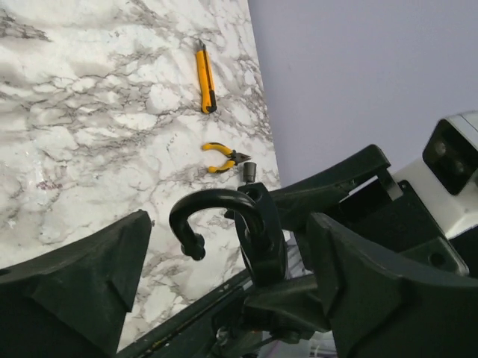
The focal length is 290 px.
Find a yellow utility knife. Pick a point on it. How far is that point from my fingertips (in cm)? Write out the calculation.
Where the fingertips would meet: pixel (228, 219), depth ≈ 14.9 cm
Yellow utility knife: pixel (208, 107), depth ≈ 55.2 cm
Forward = object depth - fingertip depth = 55.2 - 14.9 = 40.3 cm
Right of the fingertips ≈ -5.6 cm
Down from the fingertips ≈ -16.0 cm
Straight-line distance = √(forward² + right² + down²) = √(40.3² + (-5.6)² + (-16.0)²) = 43.7 cm
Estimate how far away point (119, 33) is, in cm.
42.1
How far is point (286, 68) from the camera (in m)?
0.795
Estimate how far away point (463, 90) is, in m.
0.604
